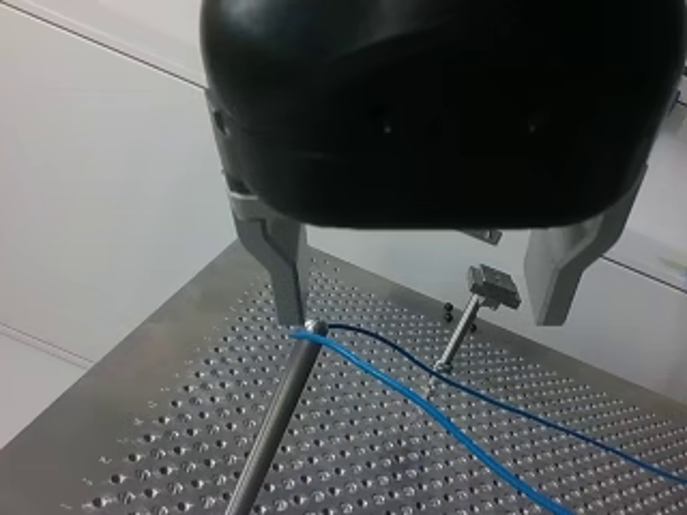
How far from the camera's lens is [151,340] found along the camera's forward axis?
50.1 cm

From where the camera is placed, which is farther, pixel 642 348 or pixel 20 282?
pixel 20 282

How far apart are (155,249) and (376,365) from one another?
0.869 metres

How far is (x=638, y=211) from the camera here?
1379 millimetres

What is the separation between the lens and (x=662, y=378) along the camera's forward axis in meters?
1.225

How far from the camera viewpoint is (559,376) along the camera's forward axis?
71.4 cm

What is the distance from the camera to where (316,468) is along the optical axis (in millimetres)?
437

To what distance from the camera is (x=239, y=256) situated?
0.690m

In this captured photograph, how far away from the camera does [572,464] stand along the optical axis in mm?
557

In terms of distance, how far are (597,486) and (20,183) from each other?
4.030ft

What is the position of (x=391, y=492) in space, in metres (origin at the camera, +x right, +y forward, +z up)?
(0.033, 0.444, -0.162)

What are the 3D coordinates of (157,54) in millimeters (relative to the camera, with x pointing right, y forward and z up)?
(-343, 1241, 375)

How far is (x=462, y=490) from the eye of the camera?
18.59 inches

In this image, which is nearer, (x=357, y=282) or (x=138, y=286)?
(x=357, y=282)

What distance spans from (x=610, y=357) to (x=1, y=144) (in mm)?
1259

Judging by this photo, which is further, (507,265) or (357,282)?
(507,265)

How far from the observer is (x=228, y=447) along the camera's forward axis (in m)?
0.425

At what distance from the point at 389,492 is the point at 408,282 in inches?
32.30

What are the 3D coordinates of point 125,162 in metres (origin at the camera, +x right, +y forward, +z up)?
(-0.418, 1.286, 0.183)

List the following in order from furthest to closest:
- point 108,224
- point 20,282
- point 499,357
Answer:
point 20,282
point 108,224
point 499,357

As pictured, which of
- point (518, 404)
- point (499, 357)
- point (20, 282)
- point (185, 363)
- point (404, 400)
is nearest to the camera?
point (185, 363)

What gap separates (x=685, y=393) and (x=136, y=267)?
1.122m

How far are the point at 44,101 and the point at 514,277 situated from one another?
0.947m
